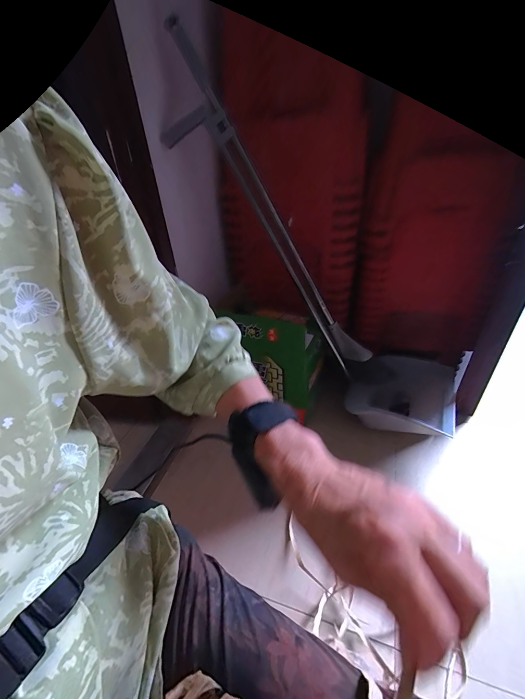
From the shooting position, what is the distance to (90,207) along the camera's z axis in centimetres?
19.0

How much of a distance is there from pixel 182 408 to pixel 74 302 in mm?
163

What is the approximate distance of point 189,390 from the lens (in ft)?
1.025

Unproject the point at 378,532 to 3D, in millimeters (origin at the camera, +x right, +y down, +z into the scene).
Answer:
(65, 102, 177)

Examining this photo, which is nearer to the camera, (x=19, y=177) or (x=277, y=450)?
(x=19, y=177)

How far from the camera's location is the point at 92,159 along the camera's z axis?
0.566ft

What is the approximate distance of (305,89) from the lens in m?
0.797

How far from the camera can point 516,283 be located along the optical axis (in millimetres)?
853

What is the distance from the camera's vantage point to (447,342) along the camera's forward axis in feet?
3.611

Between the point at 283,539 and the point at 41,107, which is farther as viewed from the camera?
the point at 283,539

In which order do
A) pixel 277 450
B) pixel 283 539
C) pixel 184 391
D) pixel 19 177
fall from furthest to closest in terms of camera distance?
pixel 283 539, pixel 184 391, pixel 277 450, pixel 19 177

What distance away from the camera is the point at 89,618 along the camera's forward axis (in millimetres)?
216

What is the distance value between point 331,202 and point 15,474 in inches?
35.12

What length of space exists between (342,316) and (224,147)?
0.653 meters

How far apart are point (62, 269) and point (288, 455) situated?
0.195 meters

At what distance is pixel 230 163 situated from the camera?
73.4cm

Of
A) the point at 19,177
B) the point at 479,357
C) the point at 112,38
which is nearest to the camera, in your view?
the point at 19,177

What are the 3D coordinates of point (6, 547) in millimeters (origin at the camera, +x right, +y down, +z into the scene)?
(-154, 119, 191)

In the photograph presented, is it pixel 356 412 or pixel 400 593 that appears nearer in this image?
pixel 400 593

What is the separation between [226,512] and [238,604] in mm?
599

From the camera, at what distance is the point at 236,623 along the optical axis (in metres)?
0.263

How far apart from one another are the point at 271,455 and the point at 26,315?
18.4 cm

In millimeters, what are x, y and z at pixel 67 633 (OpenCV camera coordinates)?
(-125, 182, 203)
